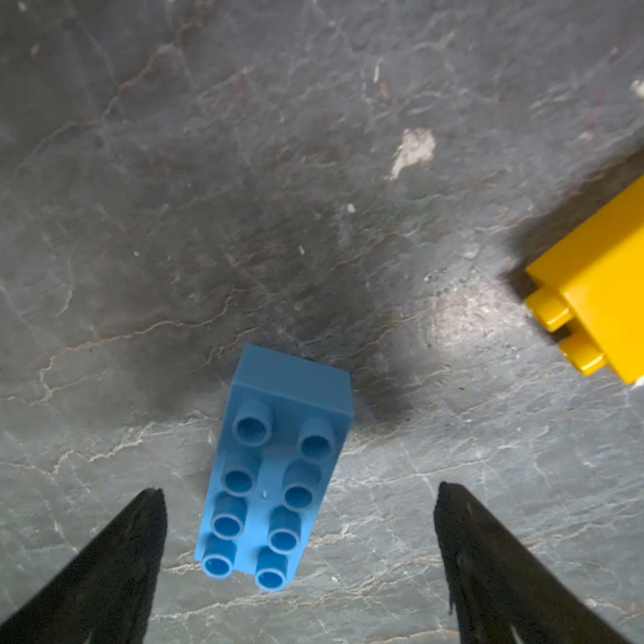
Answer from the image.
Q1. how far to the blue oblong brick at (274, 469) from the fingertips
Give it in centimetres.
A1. 1.3 centimetres from the fingertips.

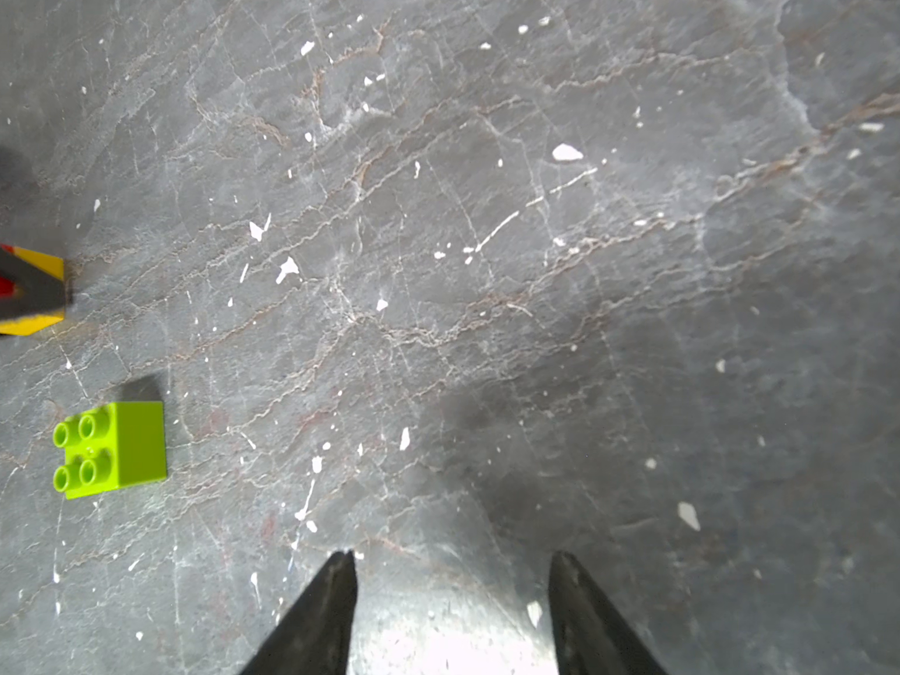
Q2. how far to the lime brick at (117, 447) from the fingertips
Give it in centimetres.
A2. 14.5 centimetres from the fingertips.

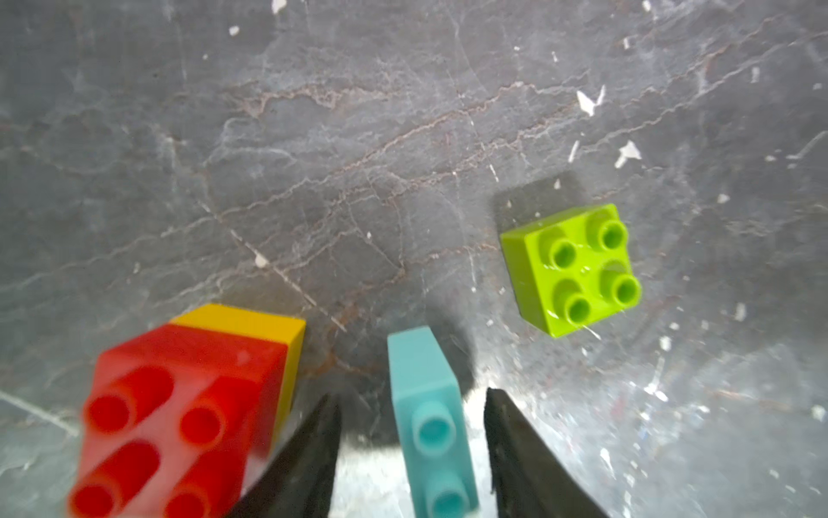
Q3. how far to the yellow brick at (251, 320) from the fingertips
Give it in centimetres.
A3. 5.8 centimetres from the fingertips.

